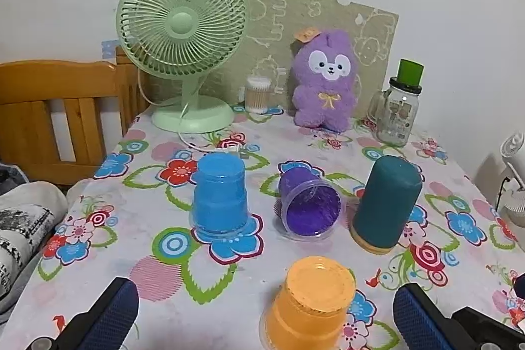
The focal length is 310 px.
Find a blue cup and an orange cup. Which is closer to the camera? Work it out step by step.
Blue cup: pixel (220, 212), depth ≈ 33.9 cm
Orange cup: pixel (306, 316), depth ≈ 20.5 cm
Comparison: 20.5 < 33.9
Closer: orange cup
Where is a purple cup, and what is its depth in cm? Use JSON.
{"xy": [309, 201], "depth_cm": 42.2}
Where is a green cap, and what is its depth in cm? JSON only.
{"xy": [409, 74], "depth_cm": 54.4}
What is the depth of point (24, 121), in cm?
65.3
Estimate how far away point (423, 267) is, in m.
0.346
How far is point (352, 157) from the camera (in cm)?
55.7
